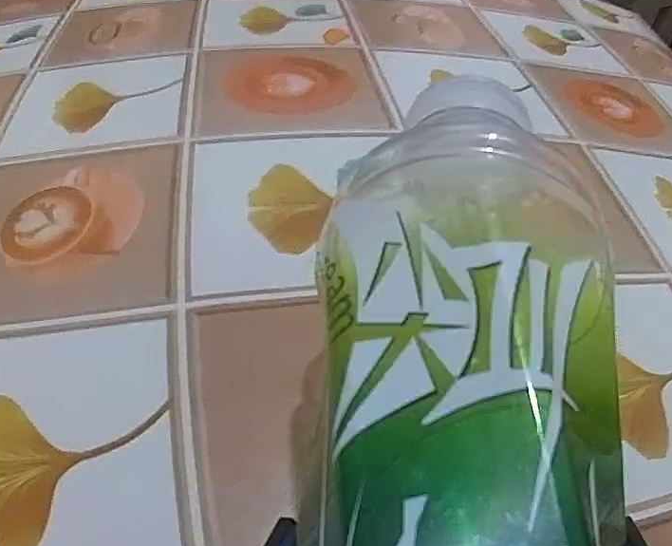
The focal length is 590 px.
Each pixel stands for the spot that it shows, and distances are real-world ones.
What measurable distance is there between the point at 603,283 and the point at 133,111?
23.6 cm

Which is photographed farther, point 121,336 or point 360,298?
point 121,336

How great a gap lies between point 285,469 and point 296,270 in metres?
0.07

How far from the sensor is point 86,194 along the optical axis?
0.731ft

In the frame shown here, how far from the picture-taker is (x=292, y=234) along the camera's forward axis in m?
0.21

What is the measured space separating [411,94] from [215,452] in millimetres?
213

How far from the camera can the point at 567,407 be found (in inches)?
3.50

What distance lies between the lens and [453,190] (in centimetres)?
11.3

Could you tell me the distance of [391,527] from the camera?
0.262 ft

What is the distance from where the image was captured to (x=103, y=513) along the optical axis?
13.7 cm

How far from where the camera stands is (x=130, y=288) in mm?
191

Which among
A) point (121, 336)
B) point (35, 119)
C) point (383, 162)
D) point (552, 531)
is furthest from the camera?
point (35, 119)

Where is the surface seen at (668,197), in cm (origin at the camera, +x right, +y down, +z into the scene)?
(16.4, -4.5, 26.0)

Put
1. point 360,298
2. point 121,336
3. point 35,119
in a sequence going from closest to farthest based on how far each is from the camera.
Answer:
1. point 360,298
2. point 121,336
3. point 35,119

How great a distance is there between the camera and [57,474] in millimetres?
143

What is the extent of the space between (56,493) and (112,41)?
28.0 centimetres

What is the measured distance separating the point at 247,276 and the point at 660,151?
0.793 ft

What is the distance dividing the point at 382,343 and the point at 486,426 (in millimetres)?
22

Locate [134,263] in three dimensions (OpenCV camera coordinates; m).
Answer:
(-0.071, -0.006, 0.198)

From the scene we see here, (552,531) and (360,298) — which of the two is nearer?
(552,531)

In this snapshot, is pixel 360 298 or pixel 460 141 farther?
pixel 460 141

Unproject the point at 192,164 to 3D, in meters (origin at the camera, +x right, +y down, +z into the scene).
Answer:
(-0.061, -0.047, 0.239)

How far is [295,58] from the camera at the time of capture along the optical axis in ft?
1.03
